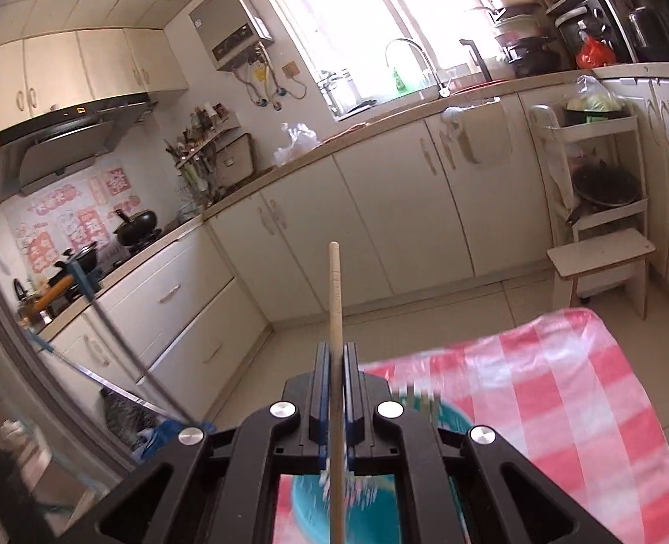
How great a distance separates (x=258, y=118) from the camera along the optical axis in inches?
62.04

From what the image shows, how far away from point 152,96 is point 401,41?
1.390 meters

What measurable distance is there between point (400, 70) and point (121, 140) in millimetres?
1778

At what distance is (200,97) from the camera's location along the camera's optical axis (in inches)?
60.95

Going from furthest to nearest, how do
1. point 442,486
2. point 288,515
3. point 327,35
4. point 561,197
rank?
point 327,35, point 561,197, point 288,515, point 442,486

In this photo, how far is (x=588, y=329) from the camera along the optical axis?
29.5 cm

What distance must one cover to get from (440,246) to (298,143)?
775 mm

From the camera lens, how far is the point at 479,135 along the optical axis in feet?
2.529

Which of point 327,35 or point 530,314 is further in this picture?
point 327,35

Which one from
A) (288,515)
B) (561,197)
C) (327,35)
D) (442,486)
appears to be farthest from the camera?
(327,35)

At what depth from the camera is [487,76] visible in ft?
3.423

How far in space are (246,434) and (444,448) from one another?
5.3 centimetres

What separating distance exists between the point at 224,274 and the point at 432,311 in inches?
40.63

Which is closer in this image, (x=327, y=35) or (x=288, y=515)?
(x=288, y=515)

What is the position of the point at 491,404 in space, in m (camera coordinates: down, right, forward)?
(0.164, 0.196, 0.303)

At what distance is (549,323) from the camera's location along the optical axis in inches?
13.65

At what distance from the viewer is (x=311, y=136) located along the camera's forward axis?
4.315 ft

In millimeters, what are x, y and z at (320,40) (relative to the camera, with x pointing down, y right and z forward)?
(-1321, -82, 1304)

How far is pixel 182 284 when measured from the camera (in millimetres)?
1202

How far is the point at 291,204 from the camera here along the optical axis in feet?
4.021

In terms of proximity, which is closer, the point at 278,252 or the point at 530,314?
the point at 530,314

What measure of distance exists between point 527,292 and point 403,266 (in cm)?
54.7

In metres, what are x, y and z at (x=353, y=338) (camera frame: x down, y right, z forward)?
(0.298, 0.086, 1.298)
